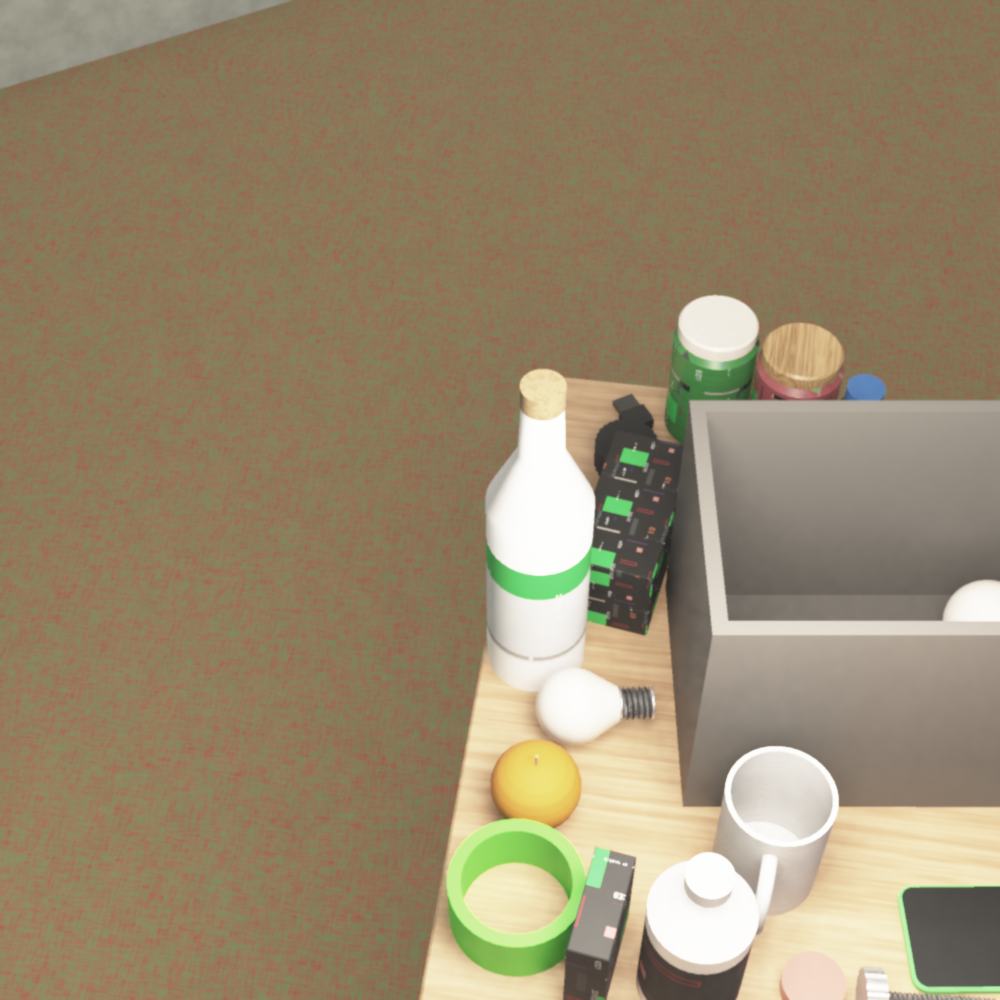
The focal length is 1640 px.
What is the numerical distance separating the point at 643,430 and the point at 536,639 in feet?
0.875

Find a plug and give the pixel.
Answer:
(633,410)

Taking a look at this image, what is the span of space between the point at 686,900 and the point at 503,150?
2335 mm

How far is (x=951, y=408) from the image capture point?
114.6 cm

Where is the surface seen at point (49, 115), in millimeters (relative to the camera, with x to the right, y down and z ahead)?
(-885, -755, 3213)

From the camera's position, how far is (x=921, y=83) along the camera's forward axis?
3276mm

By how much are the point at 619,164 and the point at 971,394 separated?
2.692ft

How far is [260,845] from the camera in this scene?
2.208 meters

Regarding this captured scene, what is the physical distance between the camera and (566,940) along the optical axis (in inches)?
43.32

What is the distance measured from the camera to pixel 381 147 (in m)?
3.149

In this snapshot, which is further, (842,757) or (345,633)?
(345,633)

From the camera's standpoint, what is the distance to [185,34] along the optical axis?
11.099 feet

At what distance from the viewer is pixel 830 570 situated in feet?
4.223

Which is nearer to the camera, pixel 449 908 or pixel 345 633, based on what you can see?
pixel 449 908

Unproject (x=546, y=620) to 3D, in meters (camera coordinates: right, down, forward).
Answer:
(0.034, 0.087, 1.185)

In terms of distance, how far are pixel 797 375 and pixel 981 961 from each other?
18.16 inches

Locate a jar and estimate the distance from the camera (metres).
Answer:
(710, 357), 1.323 metres

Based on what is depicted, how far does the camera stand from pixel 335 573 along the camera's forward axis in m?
2.499

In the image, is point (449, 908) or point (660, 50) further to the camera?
point (660, 50)
